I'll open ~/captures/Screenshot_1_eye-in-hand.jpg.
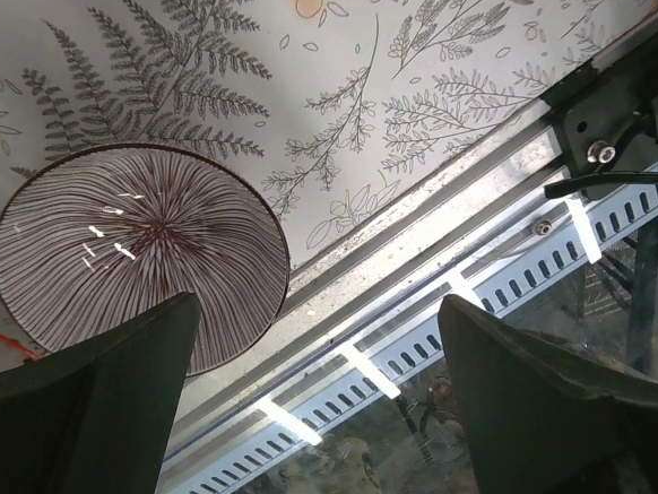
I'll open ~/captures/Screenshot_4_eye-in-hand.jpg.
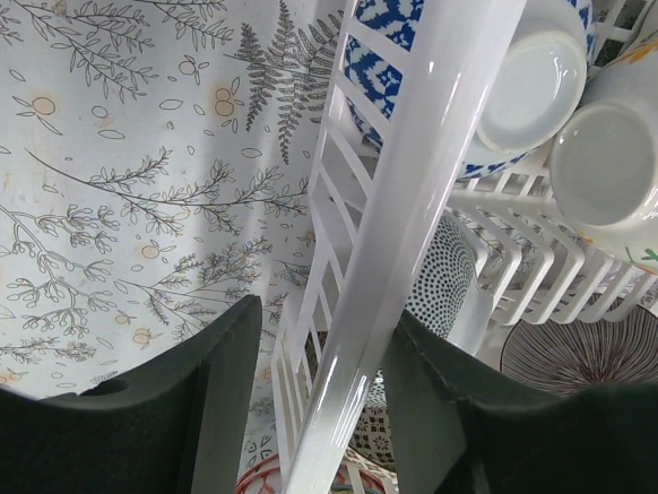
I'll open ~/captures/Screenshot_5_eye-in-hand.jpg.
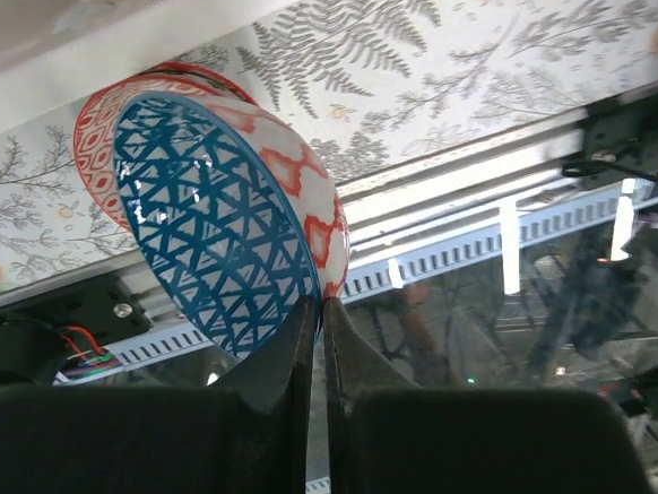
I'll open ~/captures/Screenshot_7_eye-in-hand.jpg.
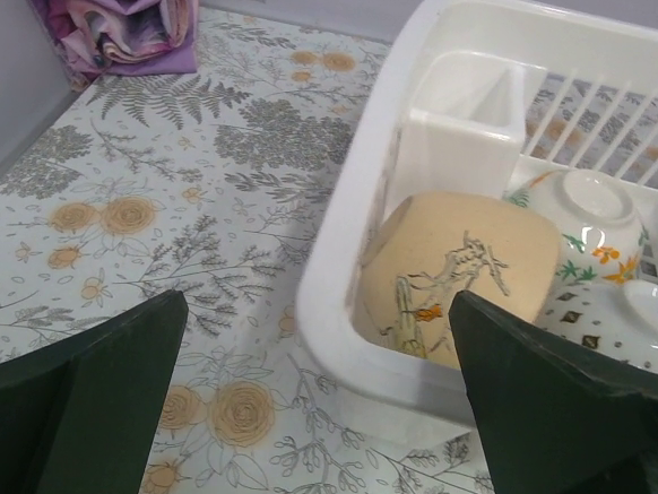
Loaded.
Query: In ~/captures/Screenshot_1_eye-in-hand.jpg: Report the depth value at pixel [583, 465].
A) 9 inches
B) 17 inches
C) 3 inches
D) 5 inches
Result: C
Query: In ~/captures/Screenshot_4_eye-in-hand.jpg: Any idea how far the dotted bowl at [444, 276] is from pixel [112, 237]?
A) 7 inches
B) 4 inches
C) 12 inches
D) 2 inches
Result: A
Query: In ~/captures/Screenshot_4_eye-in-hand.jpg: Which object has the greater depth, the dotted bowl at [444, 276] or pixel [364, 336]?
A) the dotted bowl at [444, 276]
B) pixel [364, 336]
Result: A
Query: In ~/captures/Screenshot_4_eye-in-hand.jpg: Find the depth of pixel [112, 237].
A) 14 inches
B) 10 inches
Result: B
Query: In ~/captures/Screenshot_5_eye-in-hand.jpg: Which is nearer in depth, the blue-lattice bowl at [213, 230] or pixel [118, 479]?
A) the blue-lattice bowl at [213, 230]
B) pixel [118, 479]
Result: B
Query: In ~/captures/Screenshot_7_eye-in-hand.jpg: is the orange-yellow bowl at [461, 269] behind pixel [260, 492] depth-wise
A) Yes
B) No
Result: B
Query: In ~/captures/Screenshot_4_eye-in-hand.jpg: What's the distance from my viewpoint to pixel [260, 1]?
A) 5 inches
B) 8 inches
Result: B
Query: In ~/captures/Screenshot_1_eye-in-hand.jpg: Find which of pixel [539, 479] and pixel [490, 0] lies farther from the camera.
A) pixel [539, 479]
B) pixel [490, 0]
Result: B
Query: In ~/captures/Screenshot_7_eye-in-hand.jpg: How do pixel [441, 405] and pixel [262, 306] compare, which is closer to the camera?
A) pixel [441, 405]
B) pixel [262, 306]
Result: A
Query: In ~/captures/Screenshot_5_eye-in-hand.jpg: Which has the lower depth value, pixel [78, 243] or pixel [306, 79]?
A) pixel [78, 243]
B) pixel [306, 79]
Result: B
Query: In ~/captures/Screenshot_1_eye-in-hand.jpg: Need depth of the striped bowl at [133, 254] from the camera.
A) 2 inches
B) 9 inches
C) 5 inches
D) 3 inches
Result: B
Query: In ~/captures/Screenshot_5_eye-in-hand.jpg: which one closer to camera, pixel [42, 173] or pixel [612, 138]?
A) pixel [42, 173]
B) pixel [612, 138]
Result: A
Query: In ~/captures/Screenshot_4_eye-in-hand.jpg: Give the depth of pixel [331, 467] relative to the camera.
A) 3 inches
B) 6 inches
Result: B
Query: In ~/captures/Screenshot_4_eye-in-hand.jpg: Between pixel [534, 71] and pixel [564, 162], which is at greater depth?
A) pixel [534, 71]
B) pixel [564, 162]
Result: B
